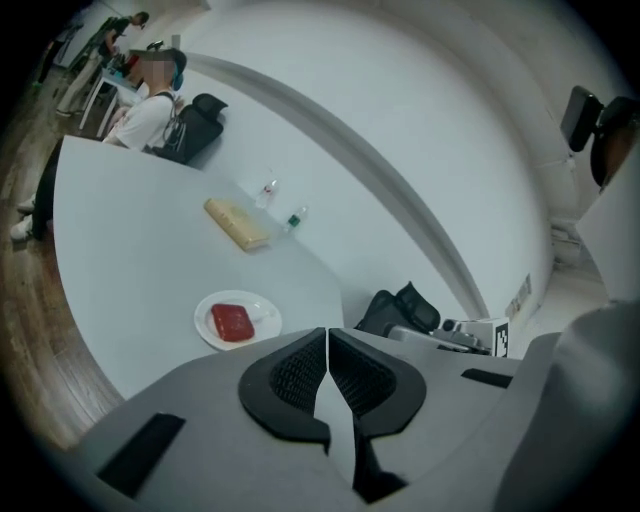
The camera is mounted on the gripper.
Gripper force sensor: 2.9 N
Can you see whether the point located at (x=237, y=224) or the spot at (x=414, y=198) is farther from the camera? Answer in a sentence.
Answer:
The farther one is the spot at (x=414, y=198).
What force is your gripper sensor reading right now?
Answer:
2.9 N
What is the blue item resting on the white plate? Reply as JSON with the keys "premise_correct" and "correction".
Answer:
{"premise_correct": false, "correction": "The item on the white plate is red, not blue."}
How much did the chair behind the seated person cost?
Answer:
I can't tell what the chair cost from this photo.
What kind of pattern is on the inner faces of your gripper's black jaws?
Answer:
A fine, textured grid
